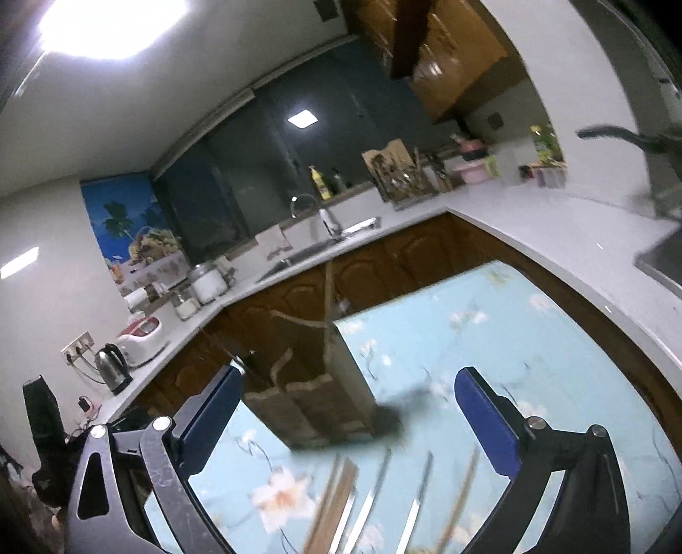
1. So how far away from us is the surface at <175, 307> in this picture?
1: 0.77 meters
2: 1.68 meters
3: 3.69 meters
2
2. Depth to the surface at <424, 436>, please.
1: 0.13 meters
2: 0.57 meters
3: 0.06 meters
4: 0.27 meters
4
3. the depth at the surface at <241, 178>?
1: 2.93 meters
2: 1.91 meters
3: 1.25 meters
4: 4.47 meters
2
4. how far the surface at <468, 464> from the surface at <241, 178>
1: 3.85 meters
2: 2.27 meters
2
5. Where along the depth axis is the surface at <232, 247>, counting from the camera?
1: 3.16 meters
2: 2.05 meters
2
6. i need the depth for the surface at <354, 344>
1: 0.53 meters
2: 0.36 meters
1
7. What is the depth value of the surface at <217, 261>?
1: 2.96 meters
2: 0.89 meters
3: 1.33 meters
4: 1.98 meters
4
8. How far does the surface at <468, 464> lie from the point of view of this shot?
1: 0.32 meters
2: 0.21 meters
2
